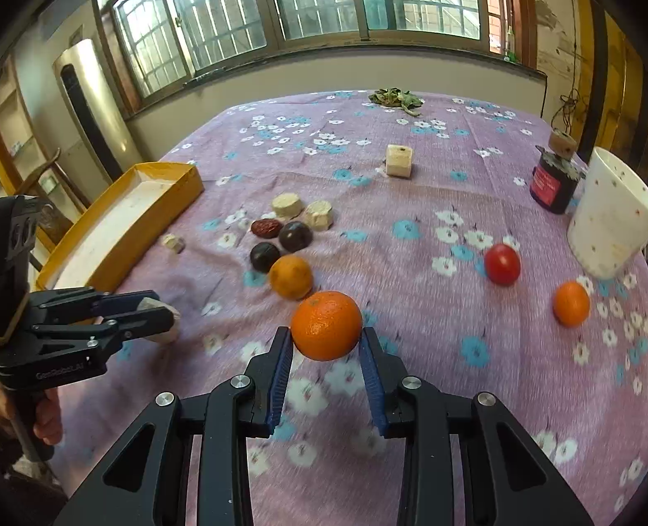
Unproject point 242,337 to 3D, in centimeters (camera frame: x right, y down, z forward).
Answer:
(-5.9, 5.3, 17.1)

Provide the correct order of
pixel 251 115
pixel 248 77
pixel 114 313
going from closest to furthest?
1. pixel 114 313
2. pixel 251 115
3. pixel 248 77

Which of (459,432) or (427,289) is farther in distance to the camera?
(427,289)

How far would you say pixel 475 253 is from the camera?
18.5cm

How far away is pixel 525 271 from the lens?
6.47 inches

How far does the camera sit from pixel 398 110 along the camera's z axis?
412 millimetres

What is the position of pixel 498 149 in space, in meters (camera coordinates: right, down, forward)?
(0.265, -0.174, 0.290)

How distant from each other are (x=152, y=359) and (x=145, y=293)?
57 mm

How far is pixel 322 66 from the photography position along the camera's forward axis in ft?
3.147

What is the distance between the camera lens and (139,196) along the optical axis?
0.362 metres

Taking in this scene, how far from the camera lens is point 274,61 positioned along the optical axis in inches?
38.46

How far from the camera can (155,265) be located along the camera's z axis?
243 mm

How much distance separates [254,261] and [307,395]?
0.112 metres

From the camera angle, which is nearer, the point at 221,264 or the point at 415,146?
the point at 221,264

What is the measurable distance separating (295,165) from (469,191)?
213 mm

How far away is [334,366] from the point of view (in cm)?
15.1

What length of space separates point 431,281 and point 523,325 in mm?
81

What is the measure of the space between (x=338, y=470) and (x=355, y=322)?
9.1cm

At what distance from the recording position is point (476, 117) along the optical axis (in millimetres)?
373

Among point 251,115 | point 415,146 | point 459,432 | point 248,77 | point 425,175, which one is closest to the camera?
point 459,432

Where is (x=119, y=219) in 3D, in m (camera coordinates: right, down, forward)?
(-0.351, -0.077, 0.328)

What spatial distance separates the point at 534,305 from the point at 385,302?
0.124m

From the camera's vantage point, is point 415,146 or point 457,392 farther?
point 415,146
